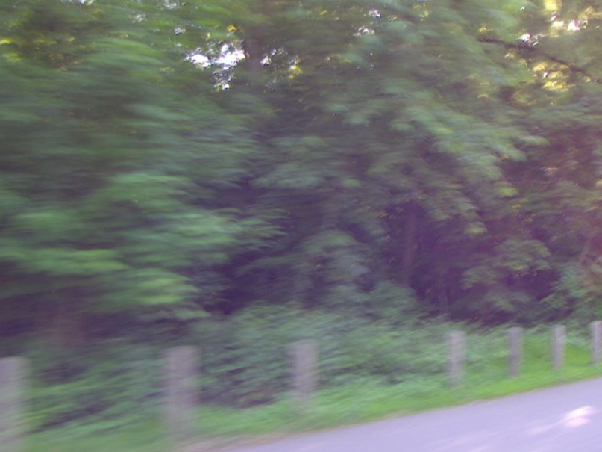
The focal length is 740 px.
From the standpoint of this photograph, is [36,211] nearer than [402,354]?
Yes

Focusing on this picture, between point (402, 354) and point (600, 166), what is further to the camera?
point (600, 166)

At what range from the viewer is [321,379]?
956 centimetres

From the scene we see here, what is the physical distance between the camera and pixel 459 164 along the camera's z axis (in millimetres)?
11515

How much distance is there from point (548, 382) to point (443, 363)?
1762 millimetres

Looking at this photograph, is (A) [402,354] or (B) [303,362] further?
(A) [402,354]

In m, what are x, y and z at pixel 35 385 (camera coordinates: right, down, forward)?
(-3.06, 1.77, 8.41)

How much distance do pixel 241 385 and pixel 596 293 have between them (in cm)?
1241

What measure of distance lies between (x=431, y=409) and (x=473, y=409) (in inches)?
21.4

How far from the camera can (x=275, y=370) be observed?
909 cm

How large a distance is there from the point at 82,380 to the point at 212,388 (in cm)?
141

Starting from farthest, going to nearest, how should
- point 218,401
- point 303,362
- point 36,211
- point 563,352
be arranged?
point 563,352, point 218,401, point 303,362, point 36,211

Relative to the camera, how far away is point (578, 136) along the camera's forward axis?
717 inches

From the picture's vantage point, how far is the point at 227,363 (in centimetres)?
888

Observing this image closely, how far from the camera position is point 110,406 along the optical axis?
7982mm

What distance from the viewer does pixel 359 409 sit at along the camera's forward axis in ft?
28.2

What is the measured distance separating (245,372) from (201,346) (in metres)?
0.62

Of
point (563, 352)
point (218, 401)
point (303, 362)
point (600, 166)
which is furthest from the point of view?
point (600, 166)

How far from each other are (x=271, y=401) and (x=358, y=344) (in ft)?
6.41

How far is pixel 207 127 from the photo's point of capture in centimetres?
1060

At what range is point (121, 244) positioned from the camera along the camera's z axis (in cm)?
811

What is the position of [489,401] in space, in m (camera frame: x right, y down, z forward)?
(2.52, 2.25, 9.73)

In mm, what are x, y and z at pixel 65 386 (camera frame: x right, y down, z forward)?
(-2513, 1649, 7773)
